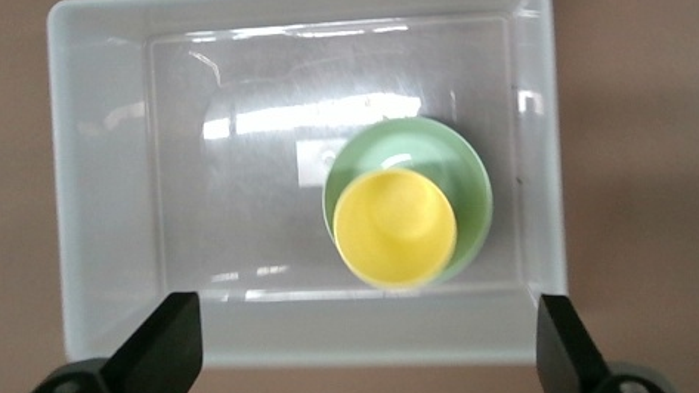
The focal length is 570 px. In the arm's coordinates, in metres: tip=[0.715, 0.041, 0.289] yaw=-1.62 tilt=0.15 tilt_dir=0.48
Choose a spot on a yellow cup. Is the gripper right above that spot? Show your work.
Yellow cup: at (395, 220)
Going straight down, the gripper lands at: (413, 223)
Error right in the picture ≈ -0.012 m
Error up in the picture ≈ 0.001 m
Picture right, in the arm's axes = (cos(yaw), sin(yaw)) = (cos(-1.62), sin(-1.62)) = (-0.049, -0.999)
Picture up, in the arm's axes = (-sin(yaw), cos(yaw)) = (0.999, -0.049)
Move = error right × picture right + error up × picture up = -0.012 × (-0.049, -0.999) + 0.001 × (0.999, -0.049) = (0.002, 0.012) m
Goal = tip + move = (0.715, 0.041) + (0.002, 0.012) = (0.717, 0.053) m
Distance to move = √(0.002² + 0.012²) = 0.012 m
Lined up (within 0.02 m)? 0.012 < 0.02, so yes
